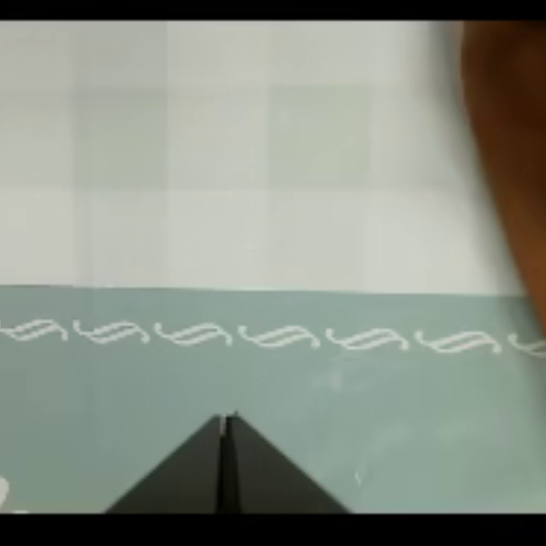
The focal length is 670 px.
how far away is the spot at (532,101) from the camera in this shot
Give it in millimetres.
Around 261 millimeters.
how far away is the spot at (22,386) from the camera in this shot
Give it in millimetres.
Around 293 millimeters.
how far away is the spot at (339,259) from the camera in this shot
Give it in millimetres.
Around 281 millimeters.
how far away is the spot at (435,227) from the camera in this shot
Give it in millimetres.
Around 278 millimeters.
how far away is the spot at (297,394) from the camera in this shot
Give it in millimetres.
Around 288 millimeters.
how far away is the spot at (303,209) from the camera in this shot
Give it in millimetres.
Around 279 millimeters.
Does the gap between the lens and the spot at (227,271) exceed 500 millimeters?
No
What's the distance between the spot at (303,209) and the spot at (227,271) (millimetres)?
Just about 41 millimeters.
